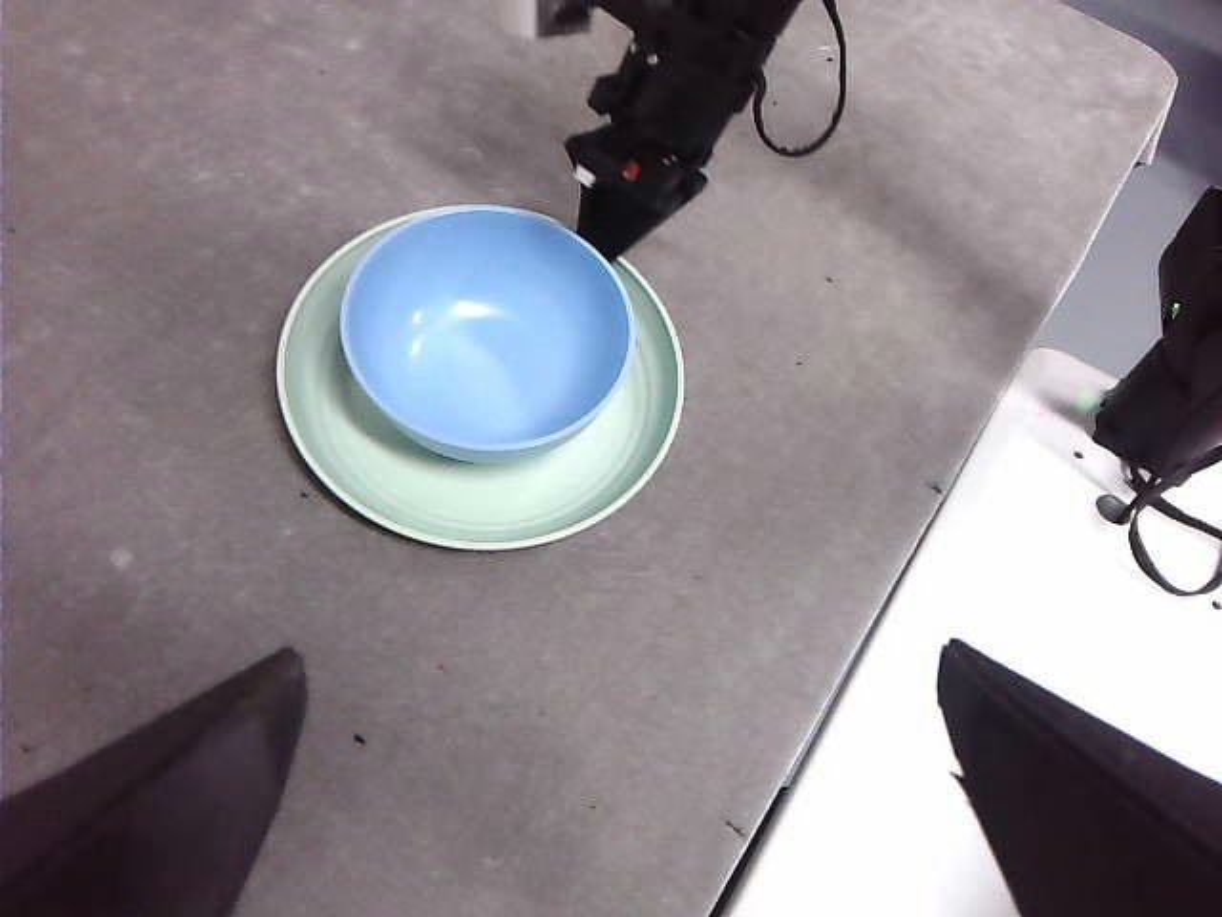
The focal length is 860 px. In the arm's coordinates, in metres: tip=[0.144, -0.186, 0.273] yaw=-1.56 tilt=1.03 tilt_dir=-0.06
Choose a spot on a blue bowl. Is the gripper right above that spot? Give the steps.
Blue bowl: at (485, 331)
Spot straight below the gripper: below the image
Offset right in the image ≈ -0.054 m
Offset up in the image ≈ 0.303 m
Image right, in the arm's axes = (cos(yaw), sin(yaw)) = (cos(-1.56), sin(-1.56)) = (0.011, -1.000)
Image up, in the arm's axes = (-sin(yaw), cos(yaw)) = (1.000, 0.011)
Move = offset right × image right + offset up × image up = -0.054 × (0.011, -1.000) + 0.303 × (1.000, 0.011) = (0.302, 0.057) m
Target = tip + move = (0.144, -0.186) + (0.302, 0.057) = (0.446, -0.129) m
Length of the move = √(0.302² + 0.057²) = 0.307 m
Lined up (within 0.02 m)? 0.307 ≥ 0.02, so no
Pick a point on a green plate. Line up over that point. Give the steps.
Green plate: at (478, 507)
Spot straight below the gripper: below the image
Offset right in the image ≈ -0.047 m
Offset up in the image ≈ 0.189 m
Image right, in the arm's axes = (cos(yaw), sin(yaw)) = (cos(-1.56), sin(-1.56)) = (0.011, -1.000)
Image up, in the arm's axes = (-sin(yaw), cos(yaw)) = (1.000, 0.011)
Move = offset right × image right + offset up × image up = -0.047 × (0.011, -1.000) + 0.189 × (1.000, 0.011) = (0.188, 0.049) m
Target = tip + move = (0.144, -0.186) + (0.188, 0.049) = (0.332, -0.137) m
Length of the move = √(0.188² + 0.049²) = 0.194 m
Lined up before moving (within 0.02 m)? 0.194 ≥ 0.02, so no
